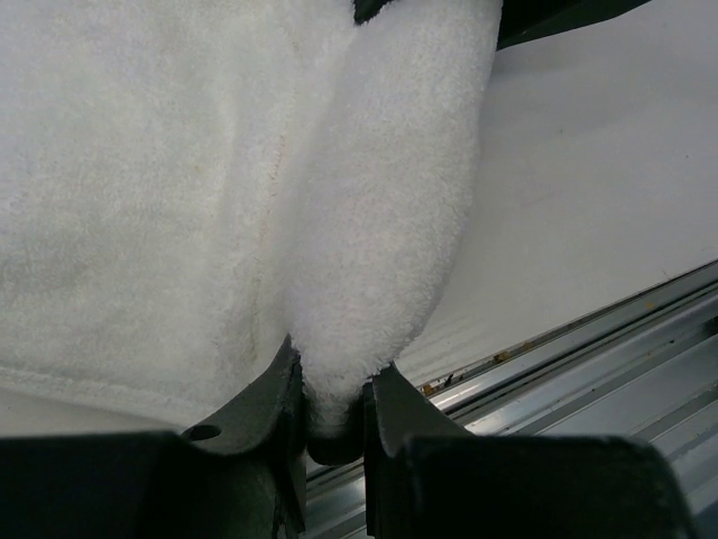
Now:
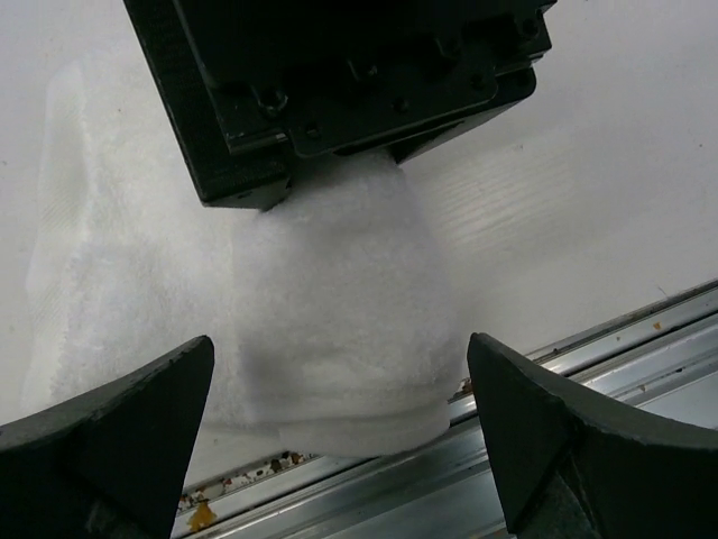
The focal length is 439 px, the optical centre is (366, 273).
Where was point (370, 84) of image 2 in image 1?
moved
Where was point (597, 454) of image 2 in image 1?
on the gripper
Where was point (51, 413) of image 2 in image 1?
on the gripper
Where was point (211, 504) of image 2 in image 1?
hidden
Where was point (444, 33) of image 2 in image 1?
moved
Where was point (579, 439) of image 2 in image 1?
on the gripper
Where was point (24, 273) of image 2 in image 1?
out of view
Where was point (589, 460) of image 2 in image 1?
on the gripper
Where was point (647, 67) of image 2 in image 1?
[652, 82]
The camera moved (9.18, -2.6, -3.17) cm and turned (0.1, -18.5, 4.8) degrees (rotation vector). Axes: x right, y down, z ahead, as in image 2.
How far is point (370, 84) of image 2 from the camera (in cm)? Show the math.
In image 1: it moved, so can't triangulate
Depth ≈ 10.1 cm
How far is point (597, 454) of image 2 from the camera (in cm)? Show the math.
In image 1: it moves with the camera, so can't triangulate
Depth ≈ 7.3 cm
